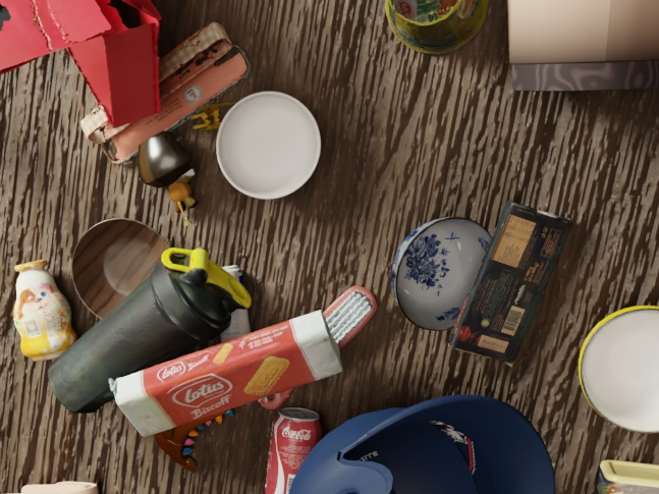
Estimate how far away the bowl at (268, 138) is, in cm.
94.0
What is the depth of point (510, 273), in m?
0.896
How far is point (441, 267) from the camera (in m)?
0.891
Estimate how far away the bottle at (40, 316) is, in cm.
103.4
